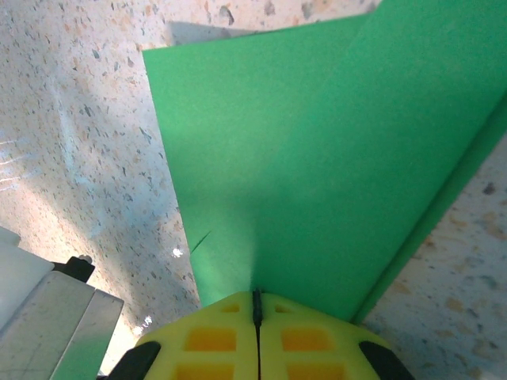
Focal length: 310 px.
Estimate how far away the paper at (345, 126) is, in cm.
6.1
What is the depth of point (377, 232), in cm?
6.1
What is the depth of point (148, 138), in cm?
10.3
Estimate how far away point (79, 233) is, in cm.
18.7
